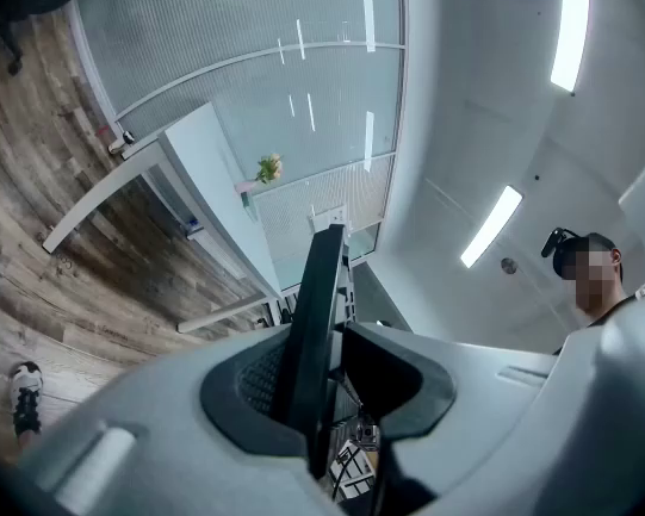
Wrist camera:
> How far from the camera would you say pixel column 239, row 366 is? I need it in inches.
2.5 inches
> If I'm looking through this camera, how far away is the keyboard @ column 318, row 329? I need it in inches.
3.4 inches
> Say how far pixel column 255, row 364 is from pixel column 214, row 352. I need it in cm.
1.9 centimetres
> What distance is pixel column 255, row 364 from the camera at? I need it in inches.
2.7 inches
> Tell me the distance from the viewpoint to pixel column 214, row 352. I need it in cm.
6.7 centimetres
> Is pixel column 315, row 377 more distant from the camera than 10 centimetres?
No
